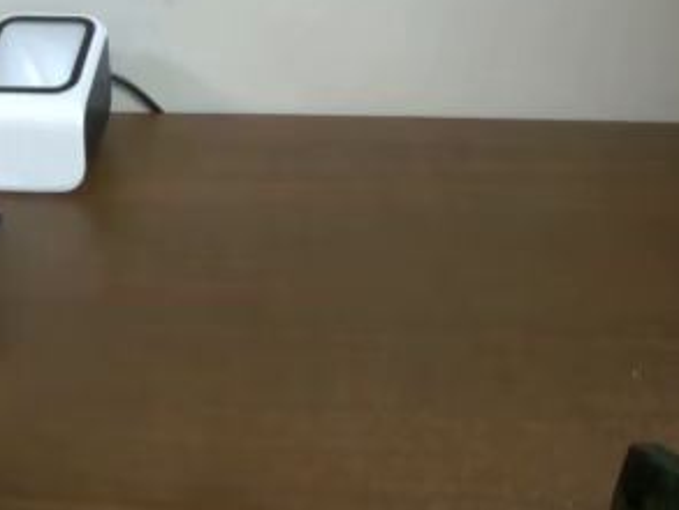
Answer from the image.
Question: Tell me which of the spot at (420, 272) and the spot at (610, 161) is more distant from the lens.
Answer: the spot at (610, 161)

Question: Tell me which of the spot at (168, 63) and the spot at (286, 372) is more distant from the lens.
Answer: the spot at (168, 63)

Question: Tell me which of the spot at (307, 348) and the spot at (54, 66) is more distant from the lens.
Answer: the spot at (54, 66)

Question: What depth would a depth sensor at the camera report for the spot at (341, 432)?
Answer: ~33.5 centimeters

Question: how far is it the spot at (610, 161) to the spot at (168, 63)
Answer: ~35.1 centimeters

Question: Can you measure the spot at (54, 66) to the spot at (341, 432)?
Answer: ~32.3 centimeters

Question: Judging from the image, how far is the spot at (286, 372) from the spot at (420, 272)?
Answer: ~11.6 centimeters

